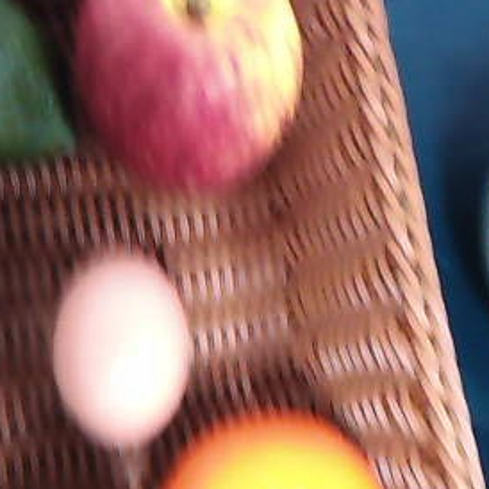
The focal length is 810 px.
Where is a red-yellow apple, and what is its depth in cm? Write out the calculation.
Pixel: (188, 36)
Edges: (75, 59), (300, 59)
Size in the image = 300 - 75 = 225 px
Physical size ≈ 6.7 cm
Depth = focal length × physical size / size in the image = 810 × 6.7 / 225 = 24.1 cm
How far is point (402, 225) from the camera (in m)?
0.258
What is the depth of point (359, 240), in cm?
27.2
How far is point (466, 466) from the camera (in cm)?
25.7
